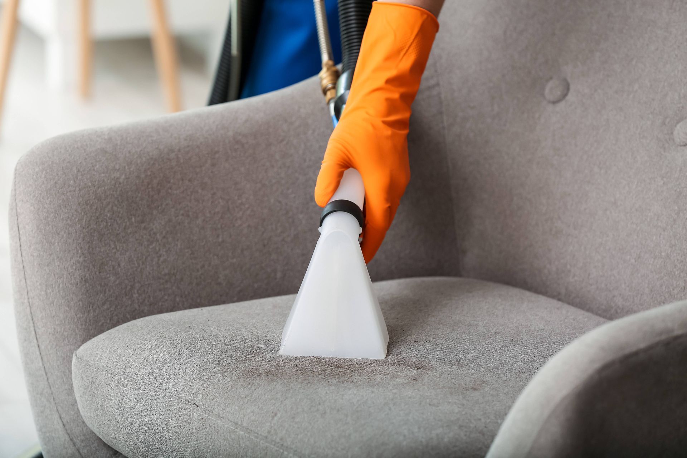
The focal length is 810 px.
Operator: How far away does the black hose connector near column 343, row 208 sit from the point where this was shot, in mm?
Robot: Its depth is about 769 millimetres.
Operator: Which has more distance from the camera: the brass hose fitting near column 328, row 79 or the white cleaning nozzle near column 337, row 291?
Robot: the brass hose fitting
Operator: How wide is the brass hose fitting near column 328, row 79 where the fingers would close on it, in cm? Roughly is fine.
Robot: It measures about 2 centimetres.
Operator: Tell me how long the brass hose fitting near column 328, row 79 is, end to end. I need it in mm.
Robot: That's around 53 millimetres.
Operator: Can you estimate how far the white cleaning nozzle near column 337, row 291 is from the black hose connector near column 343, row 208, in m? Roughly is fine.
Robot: approx 0.08 metres
